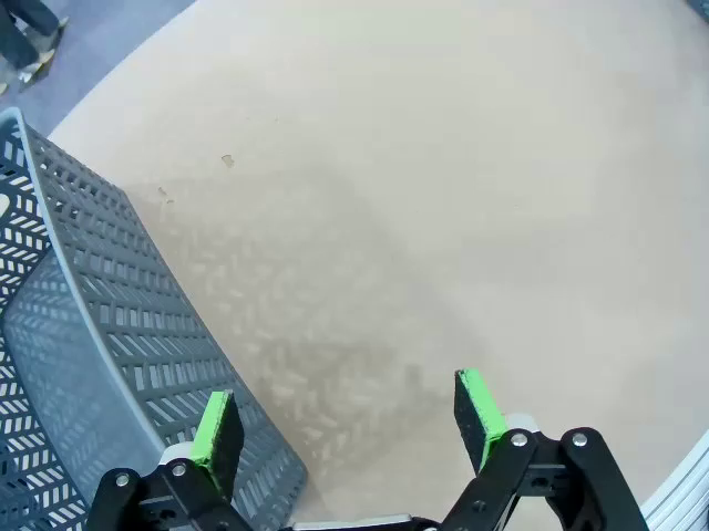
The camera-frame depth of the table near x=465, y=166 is 261 millimeters.
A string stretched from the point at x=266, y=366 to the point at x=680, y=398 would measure 309 millimeters.
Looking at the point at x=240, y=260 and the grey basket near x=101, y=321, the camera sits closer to the grey basket near x=101, y=321.
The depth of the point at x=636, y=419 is 221 millimeters.
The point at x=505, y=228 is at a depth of 252 millimeters.
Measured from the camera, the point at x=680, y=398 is 217 millimeters away.
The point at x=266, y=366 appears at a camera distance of 257 millimeters.
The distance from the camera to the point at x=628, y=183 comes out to 245 millimeters.
